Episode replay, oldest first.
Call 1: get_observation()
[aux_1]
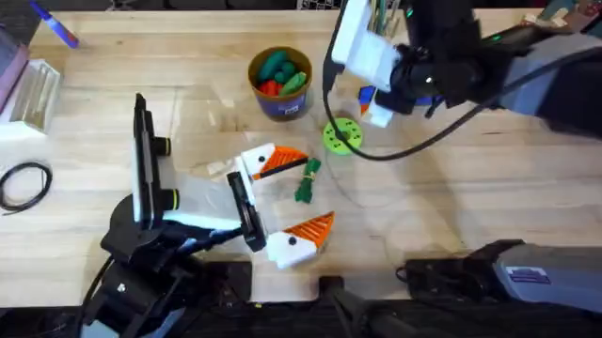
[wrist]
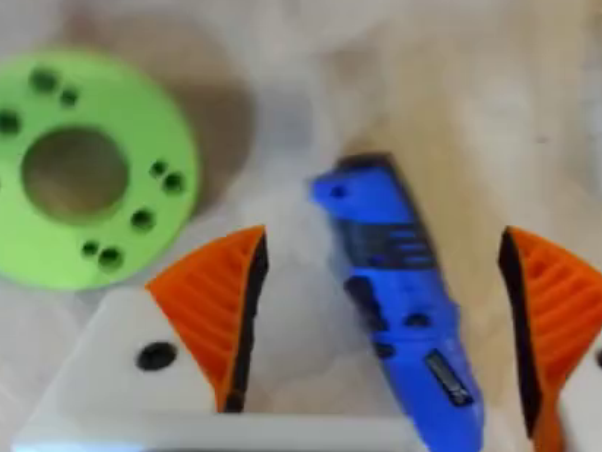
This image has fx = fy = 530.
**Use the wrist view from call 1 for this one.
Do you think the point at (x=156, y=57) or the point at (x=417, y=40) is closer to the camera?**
The point at (x=156, y=57).

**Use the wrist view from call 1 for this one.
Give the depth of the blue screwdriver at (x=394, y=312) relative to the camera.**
274 mm.

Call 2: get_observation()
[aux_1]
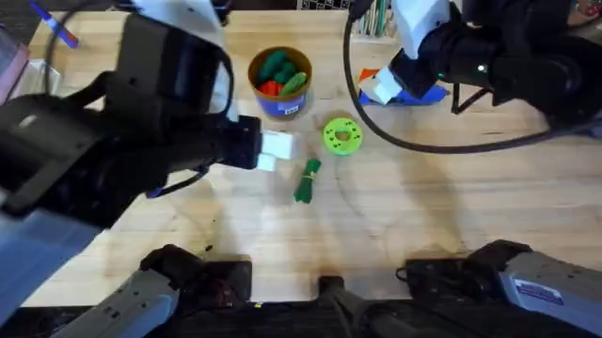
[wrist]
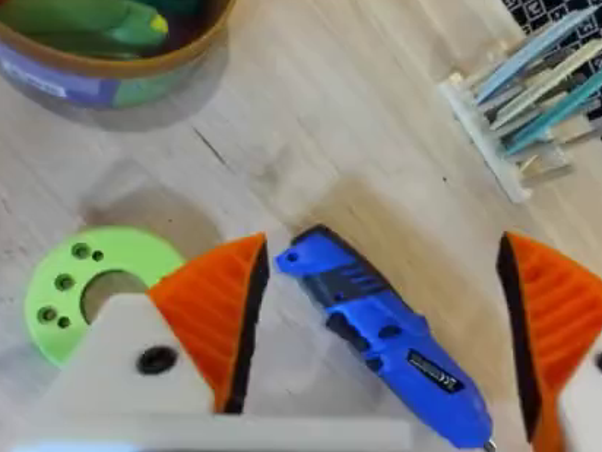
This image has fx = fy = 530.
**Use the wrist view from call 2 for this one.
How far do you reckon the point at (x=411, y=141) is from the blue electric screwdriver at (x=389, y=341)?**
174 mm.

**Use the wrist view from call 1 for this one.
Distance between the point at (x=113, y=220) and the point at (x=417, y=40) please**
177 mm.

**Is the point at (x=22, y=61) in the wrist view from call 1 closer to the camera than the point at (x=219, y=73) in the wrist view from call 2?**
Yes.

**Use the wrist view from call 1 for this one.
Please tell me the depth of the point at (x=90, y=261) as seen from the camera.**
227 mm.

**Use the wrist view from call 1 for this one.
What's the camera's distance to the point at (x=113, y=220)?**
230 mm.

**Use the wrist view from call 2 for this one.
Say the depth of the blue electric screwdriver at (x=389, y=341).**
363 mm.

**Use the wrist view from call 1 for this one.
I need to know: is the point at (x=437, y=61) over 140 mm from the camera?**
Yes.

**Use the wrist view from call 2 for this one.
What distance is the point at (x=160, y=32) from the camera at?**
280 mm.

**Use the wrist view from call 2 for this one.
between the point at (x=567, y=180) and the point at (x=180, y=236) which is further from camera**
The point at (x=567, y=180).

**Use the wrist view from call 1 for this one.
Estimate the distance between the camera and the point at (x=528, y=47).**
315 mm.

